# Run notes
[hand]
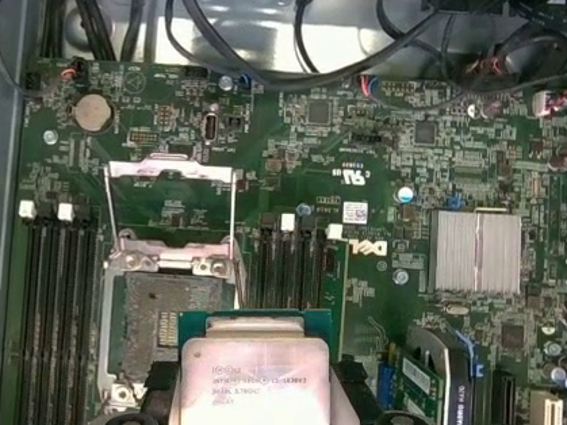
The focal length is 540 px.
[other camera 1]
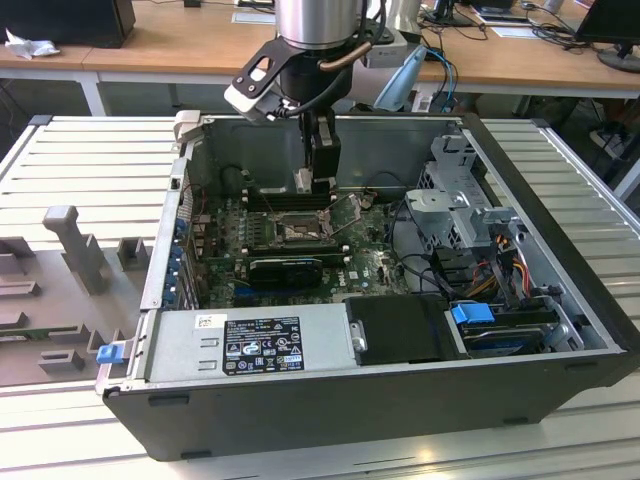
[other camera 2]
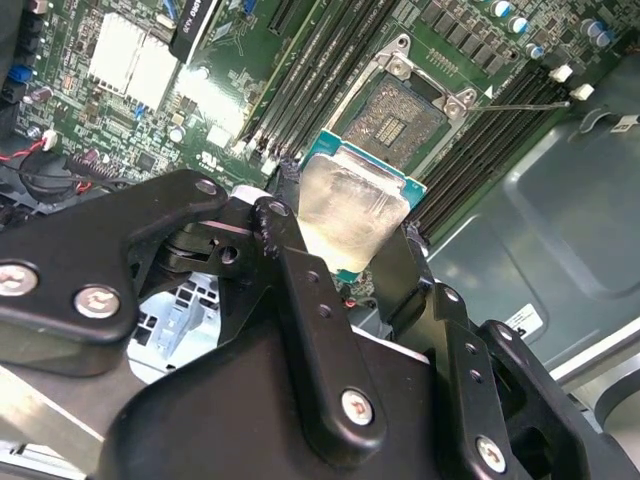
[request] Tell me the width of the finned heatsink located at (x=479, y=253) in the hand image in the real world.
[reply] 4.7 cm
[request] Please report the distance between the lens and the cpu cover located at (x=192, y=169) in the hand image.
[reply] 24.8 cm
